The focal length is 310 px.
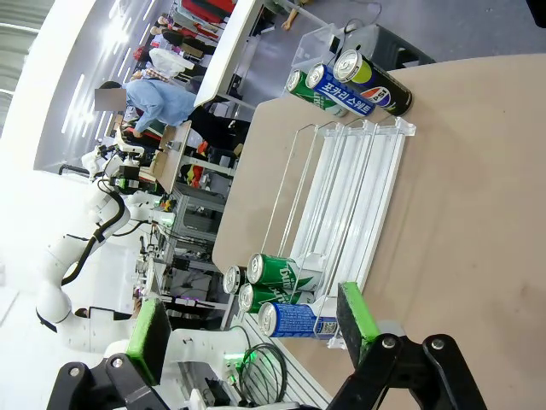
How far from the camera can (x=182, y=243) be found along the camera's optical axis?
9.893 feet

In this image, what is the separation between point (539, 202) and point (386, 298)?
0.857 ft

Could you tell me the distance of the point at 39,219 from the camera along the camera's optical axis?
3.015m

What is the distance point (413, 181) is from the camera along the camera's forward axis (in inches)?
17.35

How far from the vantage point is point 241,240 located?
3.026ft

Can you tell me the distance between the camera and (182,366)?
350.5cm

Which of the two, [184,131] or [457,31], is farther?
[184,131]

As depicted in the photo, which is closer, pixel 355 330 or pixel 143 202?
pixel 355 330

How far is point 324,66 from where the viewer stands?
48.4 cm

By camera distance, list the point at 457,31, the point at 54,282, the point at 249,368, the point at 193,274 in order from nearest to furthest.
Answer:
the point at 54,282
the point at 249,368
the point at 457,31
the point at 193,274

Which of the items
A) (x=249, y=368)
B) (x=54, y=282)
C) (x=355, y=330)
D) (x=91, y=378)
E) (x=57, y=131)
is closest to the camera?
(x=91, y=378)

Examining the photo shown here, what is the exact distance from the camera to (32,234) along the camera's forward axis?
2843 mm

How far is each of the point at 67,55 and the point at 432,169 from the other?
15.304 ft

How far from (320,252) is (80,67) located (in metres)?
5.043

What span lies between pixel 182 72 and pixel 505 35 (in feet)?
12.829

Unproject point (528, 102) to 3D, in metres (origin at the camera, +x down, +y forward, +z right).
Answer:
(-0.141, 0.285, 0.329)

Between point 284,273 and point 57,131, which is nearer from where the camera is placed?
point 284,273

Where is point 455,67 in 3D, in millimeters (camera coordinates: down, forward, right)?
(-230, 397, 288)

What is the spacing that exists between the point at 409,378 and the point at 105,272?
9.354 ft

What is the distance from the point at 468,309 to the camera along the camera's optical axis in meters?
0.317

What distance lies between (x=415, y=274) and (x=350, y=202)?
190mm

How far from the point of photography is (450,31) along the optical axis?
4.354 feet

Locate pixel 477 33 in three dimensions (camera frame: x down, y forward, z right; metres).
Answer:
(-0.922, 1.166, 1.053)
